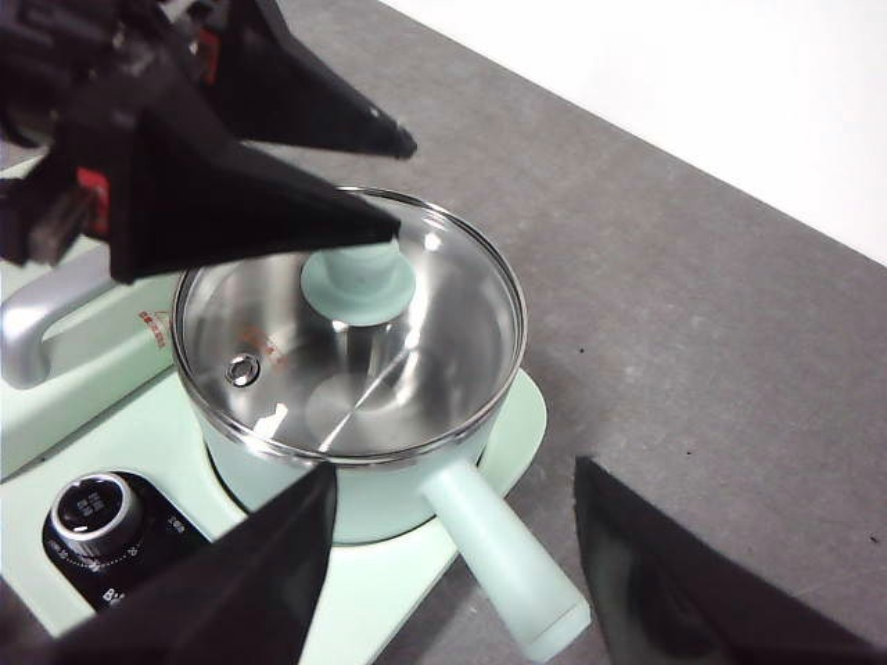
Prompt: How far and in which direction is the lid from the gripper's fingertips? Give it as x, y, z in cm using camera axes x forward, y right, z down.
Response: (17.8, -9.9, -1.9)

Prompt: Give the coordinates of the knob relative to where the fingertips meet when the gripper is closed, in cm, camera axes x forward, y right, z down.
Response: (15.6, -16.0, 5.1)

